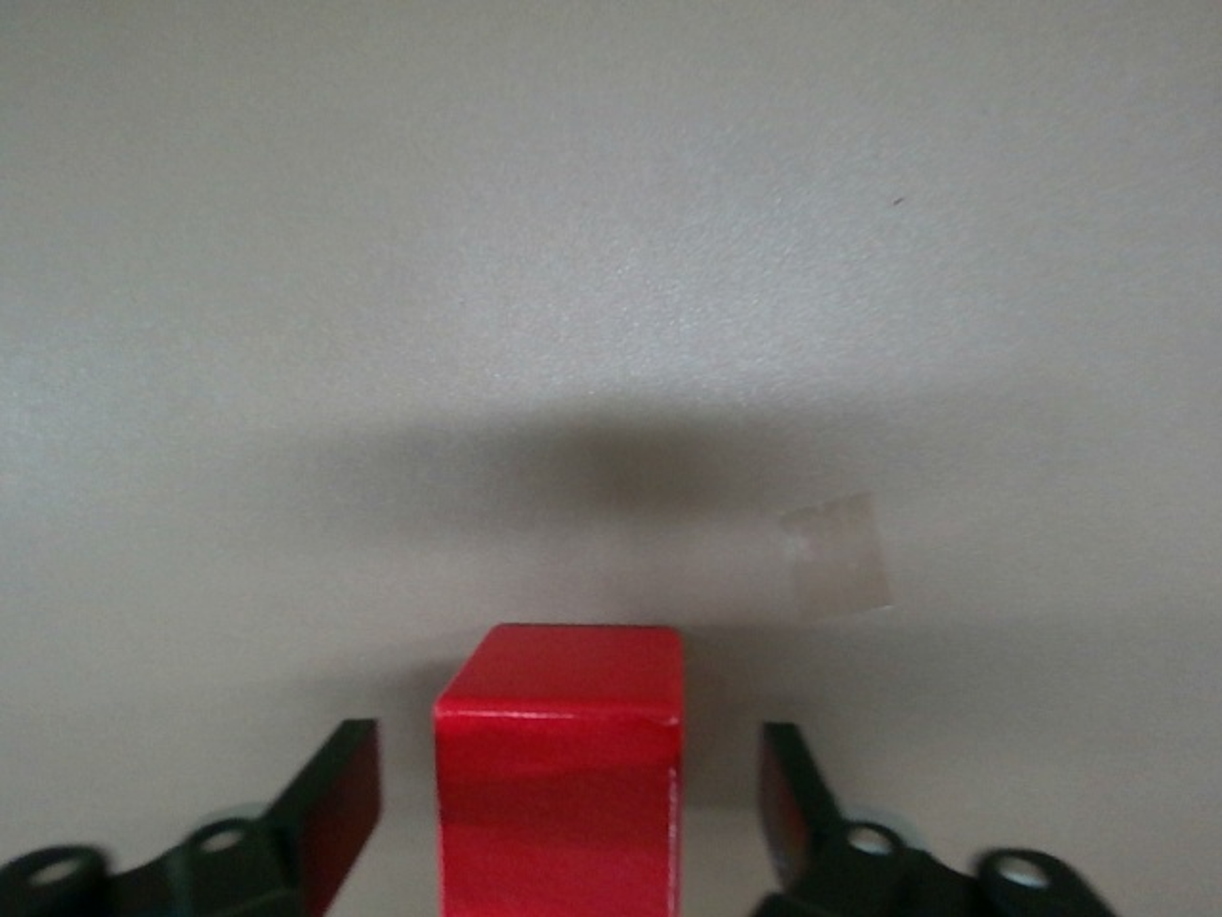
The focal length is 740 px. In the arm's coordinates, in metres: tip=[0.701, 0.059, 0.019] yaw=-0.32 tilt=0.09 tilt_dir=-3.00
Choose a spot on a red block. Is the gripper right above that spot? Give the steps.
Red block: at (560, 774)
Where the gripper would land: (570, 746)
Error right in the picture: about 0.001 m
Error up in the picture: about 0.006 m, after correcting for the viewing angle (in raw pixels, the point is below the landing spot)
Picture right, in the arm's axes = (cos(yaw), sin(yaw)) = (cos(-0.32), sin(-0.32)) = (0.949, -0.315)
Picture up, in the arm's axes = (-sin(yaw), cos(yaw)) = (0.315, 0.949)
Move = error right * picture right + error up * picture up = 0.001 * (0.949, -0.315) + 0.006 * (0.315, 0.949) = (0.003, 0.005) m
New position = tip + move = (0.701, 0.059) + (0.003, 0.005) = (0.704, 0.064) m
Length of the move = sqrt(0.003^2 + 0.005^2) = 0.006 m
Lined up (within 0.02 m)? 0.006 < 0.02, so yes
